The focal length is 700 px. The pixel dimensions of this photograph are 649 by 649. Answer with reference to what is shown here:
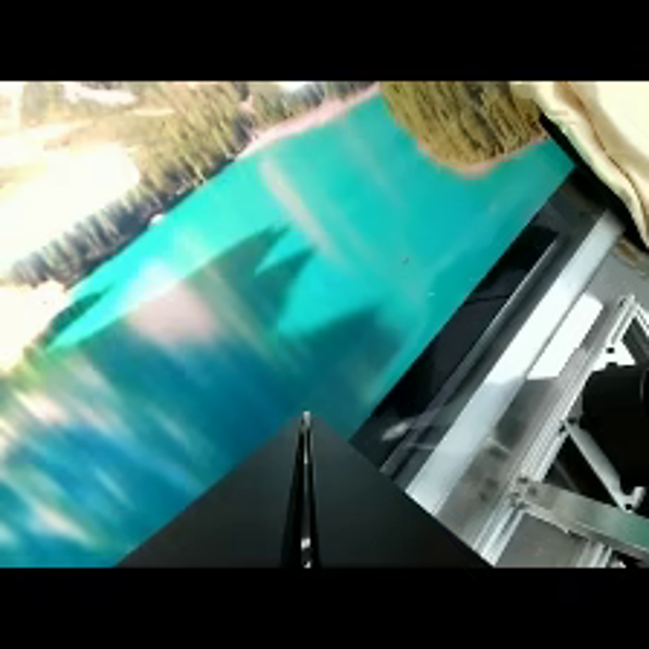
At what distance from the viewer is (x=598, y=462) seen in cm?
78.3

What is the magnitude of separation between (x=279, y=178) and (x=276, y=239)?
0.206ft

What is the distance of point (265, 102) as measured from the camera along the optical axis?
0.68 m

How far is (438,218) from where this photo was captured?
30.75 inches

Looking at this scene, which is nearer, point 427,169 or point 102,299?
point 102,299

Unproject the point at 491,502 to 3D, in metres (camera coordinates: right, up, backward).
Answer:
(0.192, -0.170, -0.709)

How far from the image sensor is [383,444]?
67.2 cm

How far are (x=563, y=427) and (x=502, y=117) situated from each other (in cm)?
39.5

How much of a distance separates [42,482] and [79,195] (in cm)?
22.5

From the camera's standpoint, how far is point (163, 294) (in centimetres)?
58.0

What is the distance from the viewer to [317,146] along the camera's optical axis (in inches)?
27.69

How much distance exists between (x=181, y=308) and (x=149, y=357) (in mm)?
52

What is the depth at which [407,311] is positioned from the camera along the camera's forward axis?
72.6cm

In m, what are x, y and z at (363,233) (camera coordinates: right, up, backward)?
(0.063, 0.105, -0.715)

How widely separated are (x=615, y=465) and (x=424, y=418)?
0.26 m

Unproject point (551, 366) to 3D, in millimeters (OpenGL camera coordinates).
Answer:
(292, -36, -816)

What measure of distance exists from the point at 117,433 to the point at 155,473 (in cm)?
4.4

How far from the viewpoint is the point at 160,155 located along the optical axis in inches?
23.78

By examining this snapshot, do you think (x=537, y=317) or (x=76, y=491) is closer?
(x=76, y=491)

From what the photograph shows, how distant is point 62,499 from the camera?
19.83 inches
